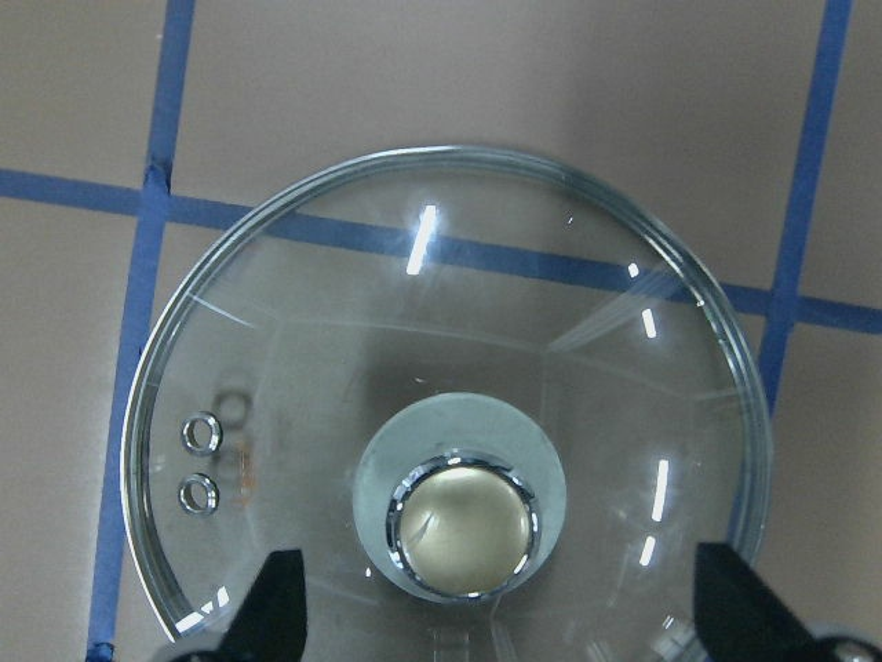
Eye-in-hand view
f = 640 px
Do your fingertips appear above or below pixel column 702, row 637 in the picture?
above
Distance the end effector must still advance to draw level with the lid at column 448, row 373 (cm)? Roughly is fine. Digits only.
9
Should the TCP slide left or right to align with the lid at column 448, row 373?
left
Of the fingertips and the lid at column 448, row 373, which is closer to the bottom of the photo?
the fingertips
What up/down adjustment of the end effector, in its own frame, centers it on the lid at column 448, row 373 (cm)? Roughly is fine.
3 up
